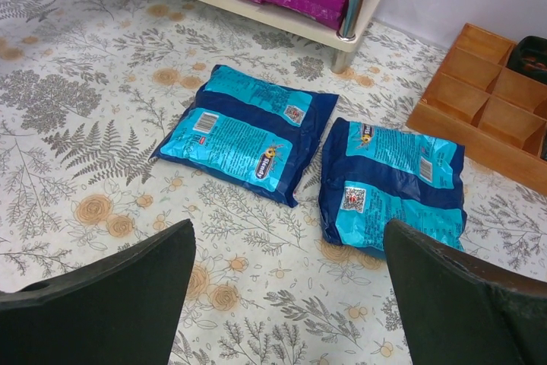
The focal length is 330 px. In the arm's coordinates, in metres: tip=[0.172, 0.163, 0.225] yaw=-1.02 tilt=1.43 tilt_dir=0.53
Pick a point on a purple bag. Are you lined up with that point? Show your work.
Purple bag: pixel (330, 17)
Going straight down, the gripper lands at: (271, 318)
Gap right in the picture: about 0.072 m
Gap up in the picture: about 0.394 m
Picture right, in the arm's axes = (cos(yaw), sin(yaw)) = (cos(-1.02), sin(-1.02)) = (0.523, -0.852)
Picture up, in the arm's axes = (-sin(yaw), cos(yaw)) = (0.852, 0.523)
Move = gap right * picture right + gap up * picture up = 0.072 * (0.523, -0.852) + 0.394 * (0.852, 0.523) = (0.373, 0.145) m
Goal = tip + move = (0.172, 0.163) + (0.373, 0.145) = (0.545, 0.308) m
Length of the move = sqrt(0.373^2 + 0.145^2) = 0.400 m
Lined up (within 0.02 m)? 0.400 >= 0.02, so no
